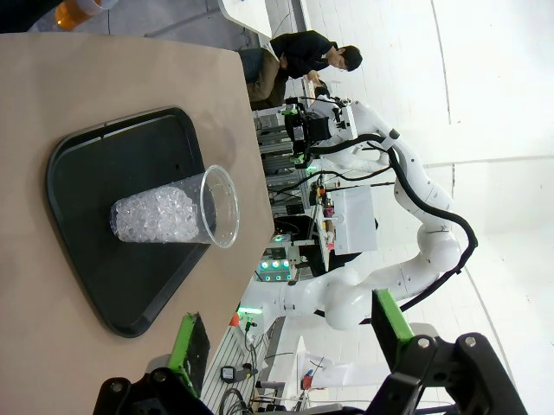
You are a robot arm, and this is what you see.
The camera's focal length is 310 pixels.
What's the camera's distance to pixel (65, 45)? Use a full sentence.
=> In this image, the depth of pixel (65, 45) is roughly 10.1 in.
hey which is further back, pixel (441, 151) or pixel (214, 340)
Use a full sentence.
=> Between pixel (441, 151) and pixel (214, 340), the more distant from the lens is pixel (441, 151).
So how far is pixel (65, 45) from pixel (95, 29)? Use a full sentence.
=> The direct distance between pixel (65, 45) and pixel (95, 29) works out to 55.0 in.
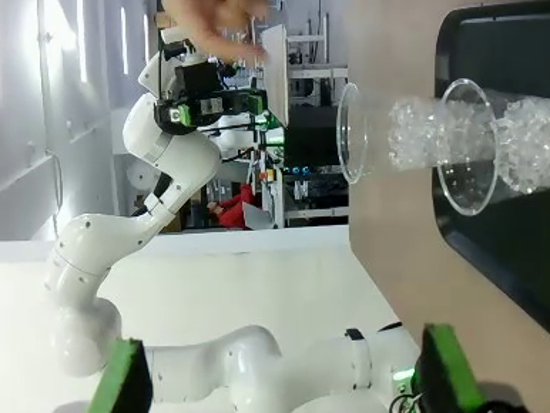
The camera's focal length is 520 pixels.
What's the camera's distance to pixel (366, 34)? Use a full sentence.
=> In this image, the depth of pixel (366, 34) is roughly 41.2 in.
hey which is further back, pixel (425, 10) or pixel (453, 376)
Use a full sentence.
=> Between pixel (425, 10) and pixel (453, 376), the more distant from the lens is pixel (425, 10).
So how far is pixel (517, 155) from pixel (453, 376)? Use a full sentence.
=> The direct distance between pixel (517, 155) and pixel (453, 376) works out to 10.7 in.
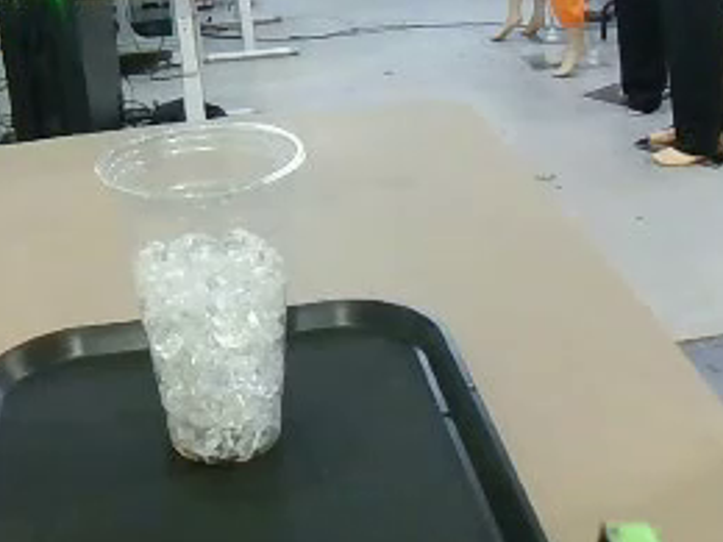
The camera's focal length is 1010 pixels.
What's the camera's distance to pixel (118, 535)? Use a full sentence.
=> In this image, the depth of pixel (118, 535) is roughly 16.4 in.
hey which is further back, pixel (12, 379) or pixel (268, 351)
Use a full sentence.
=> Between pixel (12, 379) and pixel (268, 351), the more distant from the lens is pixel (12, 379).
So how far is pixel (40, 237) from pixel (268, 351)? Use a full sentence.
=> The direct distance between pixel (40, 237) and pixel (268, 351) works out to 13.7 in.
